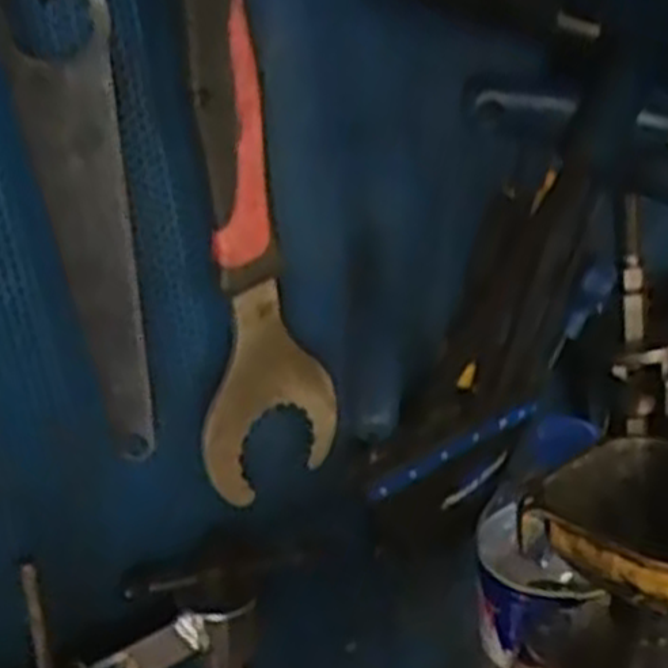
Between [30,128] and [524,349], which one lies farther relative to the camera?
[524,349]

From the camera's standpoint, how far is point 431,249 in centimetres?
55.8

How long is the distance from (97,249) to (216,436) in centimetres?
10.6

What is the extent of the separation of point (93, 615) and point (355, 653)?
0.20 meters

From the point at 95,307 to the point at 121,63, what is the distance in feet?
0.33

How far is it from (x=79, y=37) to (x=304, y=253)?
162mm

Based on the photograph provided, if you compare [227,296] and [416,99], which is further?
[416,99]

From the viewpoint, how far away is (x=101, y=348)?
441 mm

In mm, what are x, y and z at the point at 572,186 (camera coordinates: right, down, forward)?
(117, -72, 534)

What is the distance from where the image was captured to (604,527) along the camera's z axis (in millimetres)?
471

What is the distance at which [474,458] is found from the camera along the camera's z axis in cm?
57.1

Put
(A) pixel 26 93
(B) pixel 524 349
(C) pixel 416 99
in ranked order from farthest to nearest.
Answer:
(B) pixel 524 349, (C) pixel 416 99, (A) pixel 26 93

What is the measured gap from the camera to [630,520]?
474mm

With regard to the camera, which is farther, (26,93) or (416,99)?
(416,99)

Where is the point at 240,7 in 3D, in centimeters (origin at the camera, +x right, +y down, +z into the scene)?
(-3.4, -12.3, 44.4)

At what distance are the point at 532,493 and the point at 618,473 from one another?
55mm

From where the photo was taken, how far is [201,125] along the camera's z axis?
1.487 ft

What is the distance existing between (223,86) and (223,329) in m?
0.10

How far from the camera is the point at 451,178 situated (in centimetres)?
54.8

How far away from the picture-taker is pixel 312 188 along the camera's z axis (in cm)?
50.9

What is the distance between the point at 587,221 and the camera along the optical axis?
1.880 feet

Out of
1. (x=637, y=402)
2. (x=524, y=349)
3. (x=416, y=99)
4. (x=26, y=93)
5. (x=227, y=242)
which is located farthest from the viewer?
(x=637, y=402)

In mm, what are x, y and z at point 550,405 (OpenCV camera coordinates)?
(129, 42, 637)
